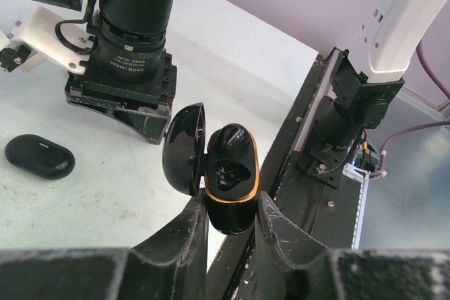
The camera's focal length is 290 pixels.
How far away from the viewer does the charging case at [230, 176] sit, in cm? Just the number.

12.1

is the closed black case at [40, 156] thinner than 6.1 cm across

yes

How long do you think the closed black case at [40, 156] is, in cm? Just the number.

6.6

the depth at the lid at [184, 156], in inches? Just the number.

4.3

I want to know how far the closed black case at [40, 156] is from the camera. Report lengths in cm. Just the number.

29.3

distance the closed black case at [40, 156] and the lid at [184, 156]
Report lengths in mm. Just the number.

258

